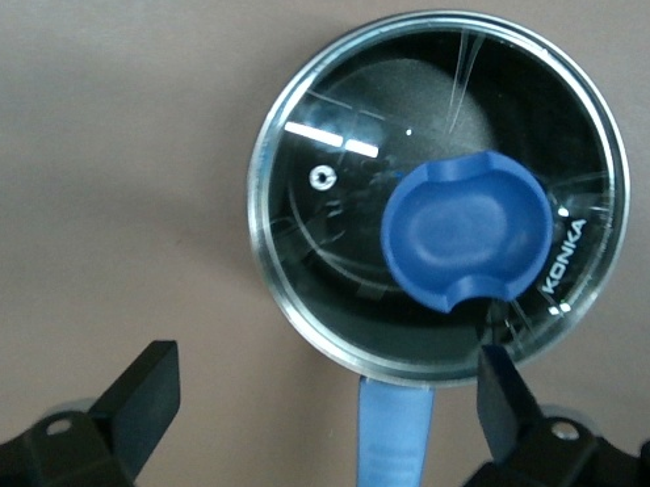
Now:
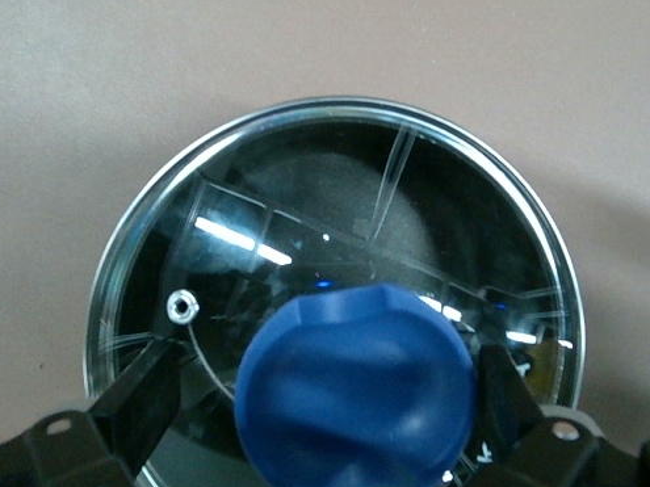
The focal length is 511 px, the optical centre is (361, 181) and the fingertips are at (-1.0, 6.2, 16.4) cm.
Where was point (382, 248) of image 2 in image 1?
[454, 139]
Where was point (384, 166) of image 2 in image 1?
[454, 68]
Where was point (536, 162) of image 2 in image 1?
[583, 59]
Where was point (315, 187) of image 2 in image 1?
[395, 90]
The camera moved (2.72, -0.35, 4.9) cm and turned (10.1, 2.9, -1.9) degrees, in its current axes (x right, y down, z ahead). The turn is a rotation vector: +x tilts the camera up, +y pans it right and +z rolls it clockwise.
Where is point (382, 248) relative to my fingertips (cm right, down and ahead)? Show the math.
In image 1: (454, 139)
Lens distortion: small
With the camera's turn undone = (454, 139) rotated by (-10.1, -2.9, 1.9) degrees = (427, 232)
Disparity in x = 427 − 382 = 45 px
Pixels from centre = 427 − 361 = 66 px
Depth = (focal length × move right − pixels from centre × move ahead) / disparity = (511 × 2.72 − 66 × 4.9) / 45 = (1389.92 − 323.4) / 45 = 1066.52 / 45 = 23.7 cm
Right of the camera = (x − centre x) × depth / focal length = (382 − 361) × 23.7 / 511 = 1.0 cm
Down from the camera = (y − centre y) × depth / focal length = (248 − 181) × 23.7 / 511 = 3.1 cm
From the fingertips = (right, down, depth) − fingertips = (1.0, 3.1, 23.7) − (-1.0, 6.2, 16.4) = (2.0, -3.1, 7.3) cm
Between the fingers? no
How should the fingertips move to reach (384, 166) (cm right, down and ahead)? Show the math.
In image 1: (454, 68)
Lens distortion: small
With the camera's turn undone = (454, 68) rotated by (-10.1, -2.9, 1.9) degrees = (428, 163)
Disparity in x = 428 − 384 = 44 px
Pixels from centre = 428 − 361 = 67 px
Depth = (focal length × move right − pixels from centre × move ahead) / disparity = (511 × 2.72 − 67 × 4.9) / 44 = (1389.92 − 328.3) / 44 = 1061.62 / 44 = 24.1 cm
Right of the camera = (x − centre x) × depth / focal length = (384 − 361) × 24.1 / 511 = 1.1 cm
Down from the camera = (y − centre y) × depth / focal length = (166 − 181) × 24.1 / 511 = -0.7 cm
From the fingertips = (right, down, depth) − fingertips = (1.1, -0.7, 24.1) − (-1.0, 6.2, 16.4) = (2.1, -6.9, 7.7) cm
Between the fingers? no
